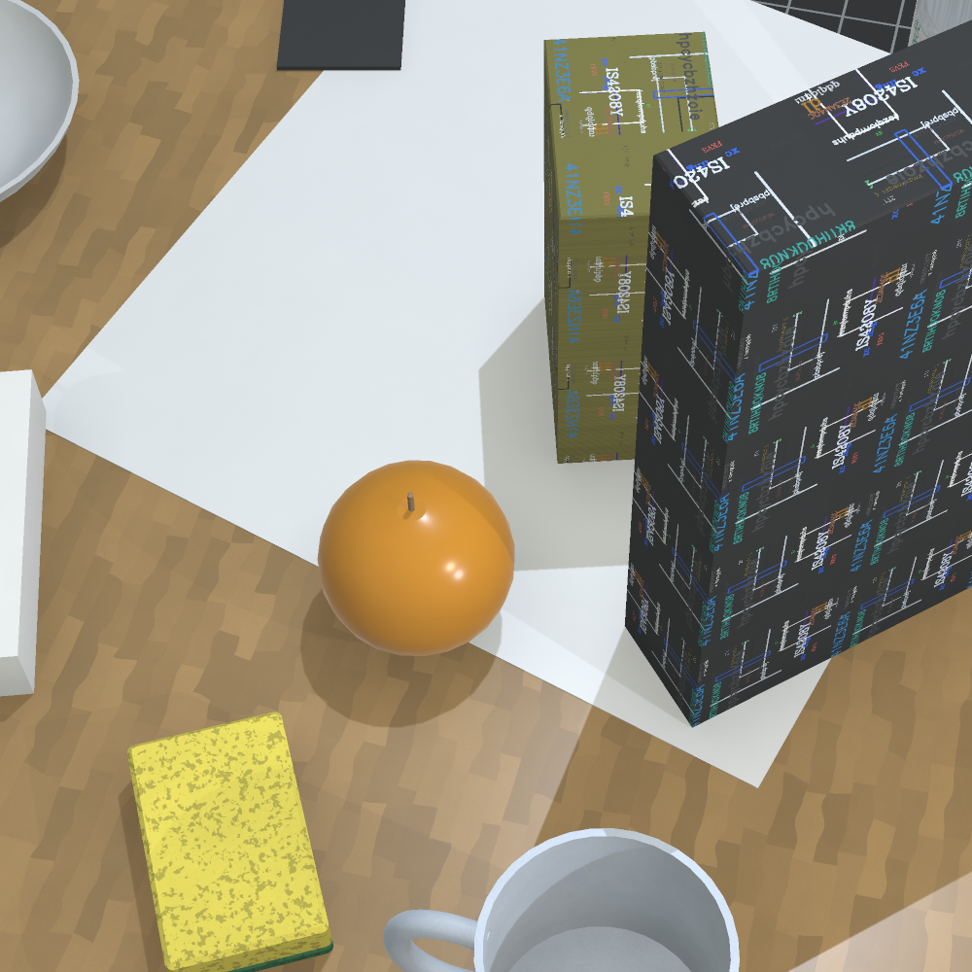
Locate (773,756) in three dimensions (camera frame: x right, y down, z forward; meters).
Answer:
(0.116, 0.109, 0.847)

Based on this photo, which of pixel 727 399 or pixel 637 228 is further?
pixel 637 228

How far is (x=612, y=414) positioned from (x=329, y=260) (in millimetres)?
179

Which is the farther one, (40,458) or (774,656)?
(40,458)

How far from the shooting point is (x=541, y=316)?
97.4 centimetres

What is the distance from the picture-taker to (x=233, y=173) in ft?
3.376

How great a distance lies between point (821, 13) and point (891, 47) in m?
0.088

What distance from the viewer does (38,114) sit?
1.039 m

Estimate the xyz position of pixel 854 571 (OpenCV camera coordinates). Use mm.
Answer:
(143, 33, 814)

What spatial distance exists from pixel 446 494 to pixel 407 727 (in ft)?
0.328

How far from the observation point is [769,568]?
0.774 meters

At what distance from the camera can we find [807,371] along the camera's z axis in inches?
26.55

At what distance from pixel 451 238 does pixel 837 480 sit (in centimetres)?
31.5

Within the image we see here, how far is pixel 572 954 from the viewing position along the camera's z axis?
0.799 metres

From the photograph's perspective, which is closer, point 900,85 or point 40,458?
point 900,85

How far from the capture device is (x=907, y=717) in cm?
85.6

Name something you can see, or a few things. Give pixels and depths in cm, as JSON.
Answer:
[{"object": "box", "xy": [607, 218], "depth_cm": 79.2}]

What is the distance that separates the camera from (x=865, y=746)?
2.786 feet
